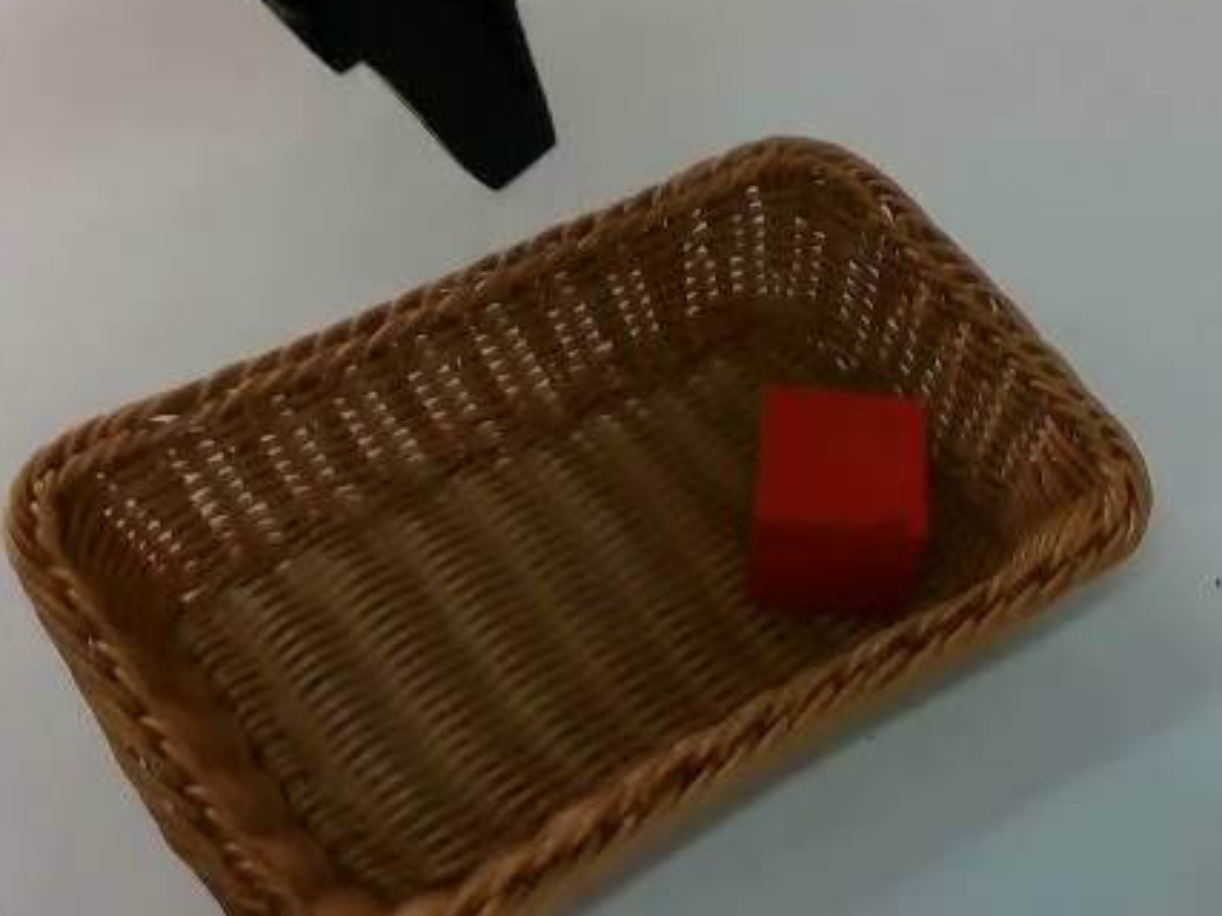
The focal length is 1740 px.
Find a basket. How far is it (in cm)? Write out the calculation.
Location: (553, 559)
Opposite edges: (128, 773), (998, 290)
Apparent span = √((998 - 128)² + (773 - 290)²) = 995 px
True span ≈ 29.5 cm
Depth = focal length × true span / apparent span = 1740 × 29.5 / 995 = 51.6 cm
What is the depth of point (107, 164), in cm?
63.2
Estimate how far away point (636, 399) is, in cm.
58.3
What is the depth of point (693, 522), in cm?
55.9
